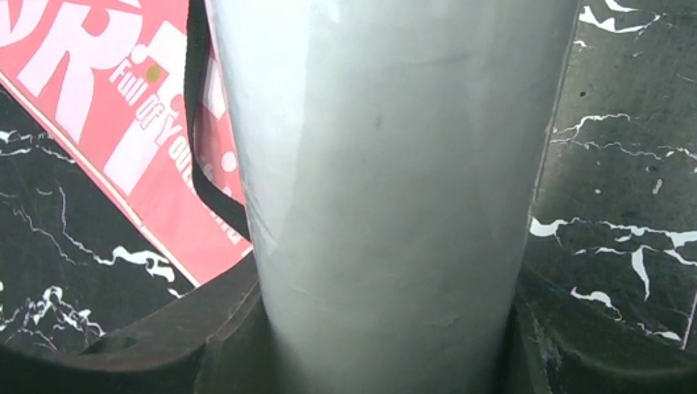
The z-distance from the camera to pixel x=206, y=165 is 34 cm.
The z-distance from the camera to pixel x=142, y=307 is 37 cm.
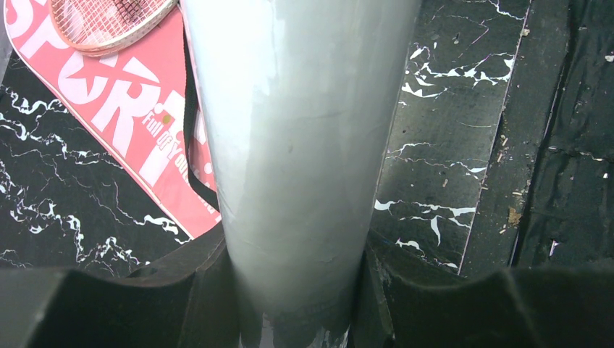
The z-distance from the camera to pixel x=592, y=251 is 22 cm.
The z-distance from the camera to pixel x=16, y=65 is 50 cm.
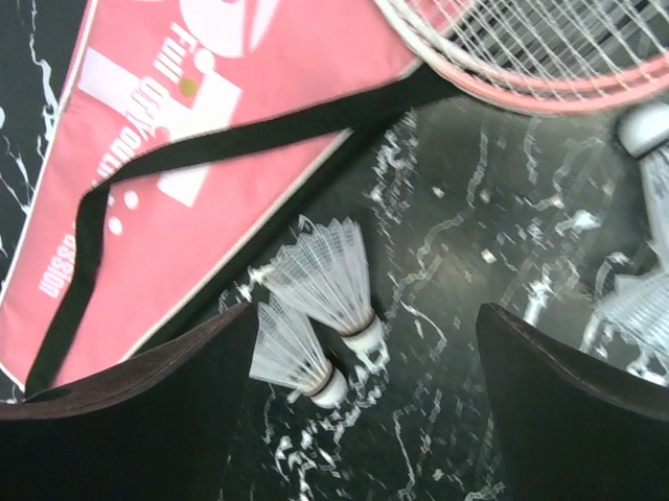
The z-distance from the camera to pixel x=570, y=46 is 21 cm.
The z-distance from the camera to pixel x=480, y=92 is 22 cm.
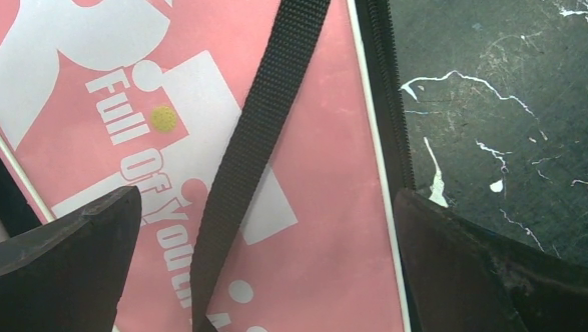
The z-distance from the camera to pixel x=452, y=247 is 11 cm.
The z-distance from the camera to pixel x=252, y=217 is 19 cm.
